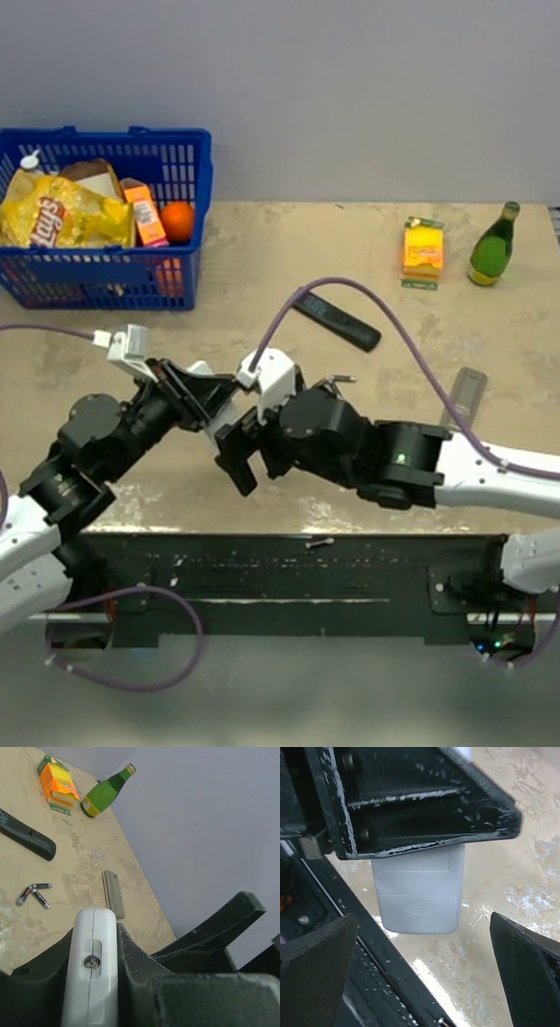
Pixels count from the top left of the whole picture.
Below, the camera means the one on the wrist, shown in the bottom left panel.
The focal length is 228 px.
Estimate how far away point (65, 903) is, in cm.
45.6
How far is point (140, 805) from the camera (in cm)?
82.7
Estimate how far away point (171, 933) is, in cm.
75.6
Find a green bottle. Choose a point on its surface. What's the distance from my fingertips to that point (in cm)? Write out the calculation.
Where the fingertips would meet: pixel (100, 926), depth ~ 14.8 cm
Green bottle: pixel (106, 797), depth ~ 64.1 cm
Forward = object depth - fingertip depth = 64.1 - 14.8 = 49.3 cm
Right of the fingertips ~ -1.0 cm
Down from the fingertips ~ -28.4 cm
Distance = sqrt(forward**2 + right**2 + down**2) = sqrt(49.3**2 + (-1.0)**2 + (-28.4)**2) = 56.9 cm
